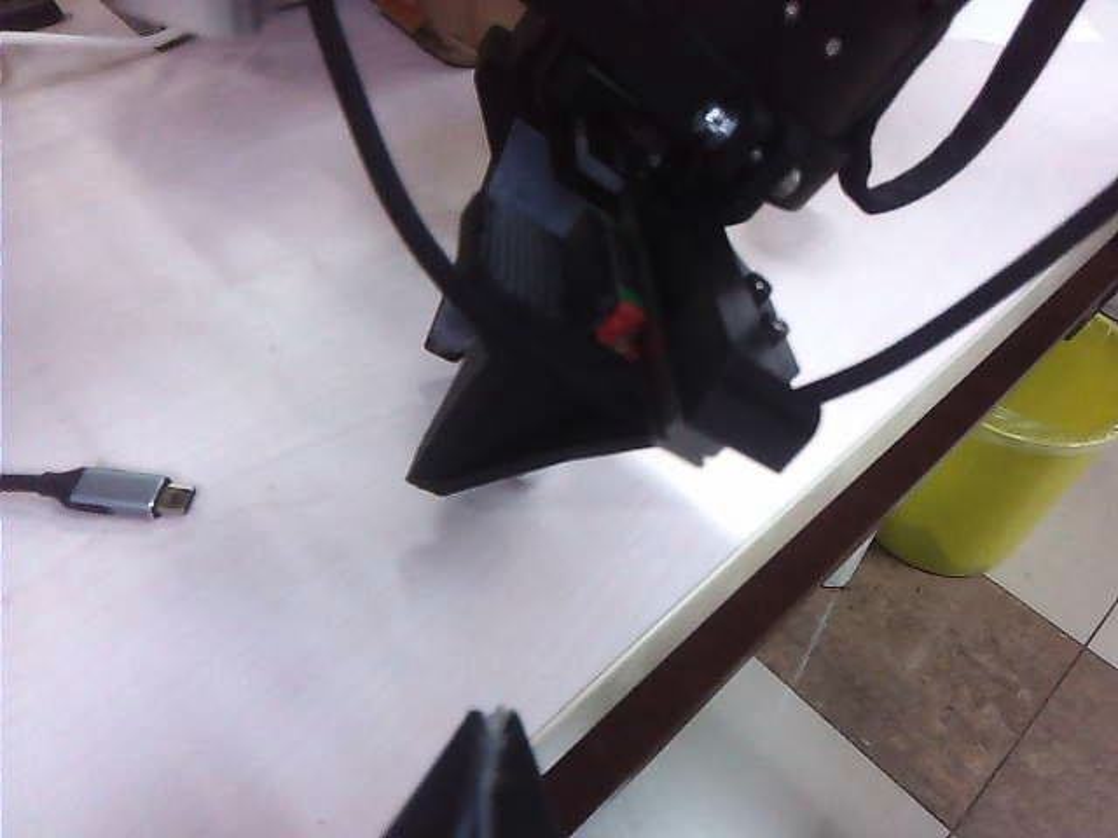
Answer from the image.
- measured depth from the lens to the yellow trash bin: 90.6 cm
